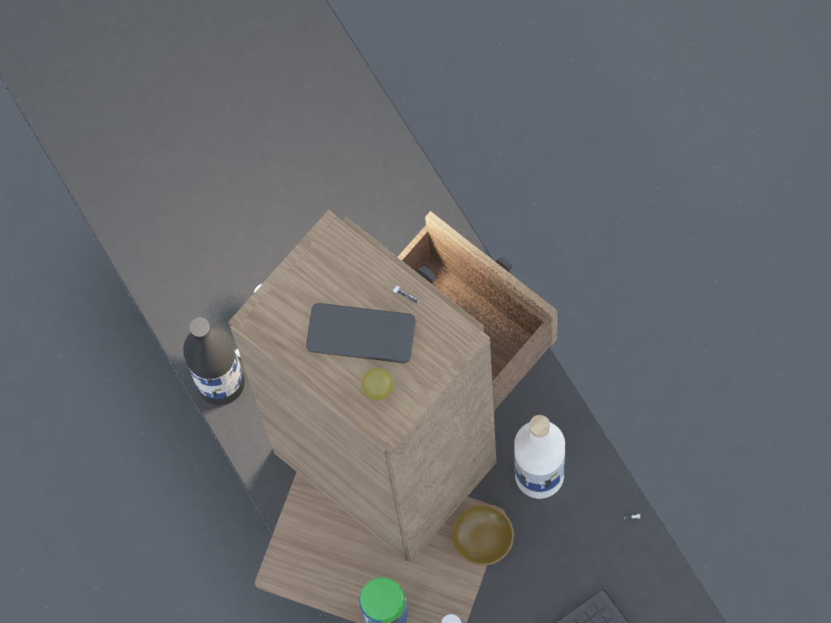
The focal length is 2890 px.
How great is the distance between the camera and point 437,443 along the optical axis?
4044 mm

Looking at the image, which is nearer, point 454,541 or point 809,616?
point 454,541

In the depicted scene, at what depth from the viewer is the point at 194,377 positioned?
14.613 feet

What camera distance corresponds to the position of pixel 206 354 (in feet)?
14.273

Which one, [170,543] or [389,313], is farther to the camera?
[170,543]

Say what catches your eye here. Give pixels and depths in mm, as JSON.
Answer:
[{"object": "bowl", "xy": [483, 534], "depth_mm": 4478}, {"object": "phone", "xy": [360, 332], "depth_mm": 3867}]

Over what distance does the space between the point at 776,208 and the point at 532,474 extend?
1.401 metres

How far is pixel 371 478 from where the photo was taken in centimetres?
407.1

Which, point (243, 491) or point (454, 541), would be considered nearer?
point (454, 541)

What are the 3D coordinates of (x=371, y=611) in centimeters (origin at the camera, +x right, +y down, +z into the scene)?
(-6.6, 44.9, 432.7)

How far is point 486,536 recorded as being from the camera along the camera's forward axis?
4477 millimetres

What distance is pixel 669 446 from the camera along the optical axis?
544.8 centimetres

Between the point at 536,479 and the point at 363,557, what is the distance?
1.012 feet

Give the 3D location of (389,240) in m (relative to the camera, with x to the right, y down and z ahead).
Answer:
(-0.041, -0.114, 4.632)

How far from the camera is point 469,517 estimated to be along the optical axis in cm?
448.1

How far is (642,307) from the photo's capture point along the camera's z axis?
553.1 cm

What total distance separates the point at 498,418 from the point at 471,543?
204 mm

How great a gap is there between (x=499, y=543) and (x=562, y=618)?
0.155m
